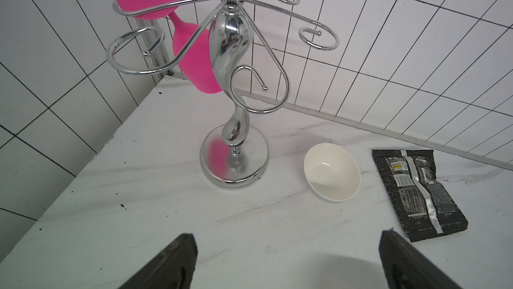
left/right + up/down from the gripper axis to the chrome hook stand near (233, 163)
left 103 millimetres and down 153 millimetres
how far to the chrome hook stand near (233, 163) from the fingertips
about 327 millimetres
